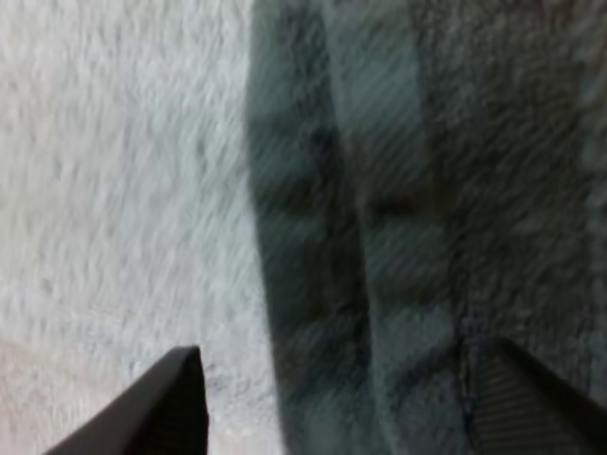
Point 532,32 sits 12.0 centimetres from the camera.
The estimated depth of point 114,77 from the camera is 17.2 centimetres.
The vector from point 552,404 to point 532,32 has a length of 7.9 centimetres.
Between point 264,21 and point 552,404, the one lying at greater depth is point 264,21.
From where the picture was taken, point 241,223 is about 17.8 centimetres away.
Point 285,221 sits 14.5 centimetres from the camera.
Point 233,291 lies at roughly 18.6 centimetres from the camera.
